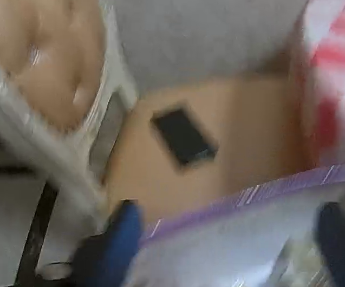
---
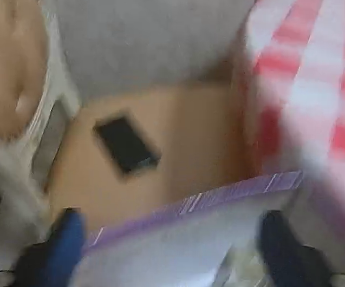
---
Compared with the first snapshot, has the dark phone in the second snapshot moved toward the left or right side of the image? Left.
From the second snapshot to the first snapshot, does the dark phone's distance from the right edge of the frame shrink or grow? Shrink.
